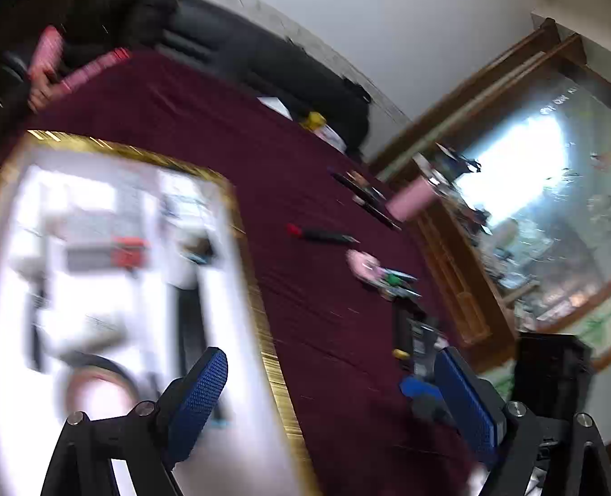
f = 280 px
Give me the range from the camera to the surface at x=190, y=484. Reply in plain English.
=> 12.2cm from the camera.
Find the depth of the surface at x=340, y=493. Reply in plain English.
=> 17.8cm, roughly.
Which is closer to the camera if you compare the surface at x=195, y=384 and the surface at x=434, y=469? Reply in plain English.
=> It's the surface at x=195, y=384.
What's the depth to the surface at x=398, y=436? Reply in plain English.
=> Close to 26.8cm.
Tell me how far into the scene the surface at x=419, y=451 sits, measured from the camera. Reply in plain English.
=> The camera is 26.9cm from the surface at x=419, y=451.
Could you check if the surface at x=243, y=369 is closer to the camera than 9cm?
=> nope
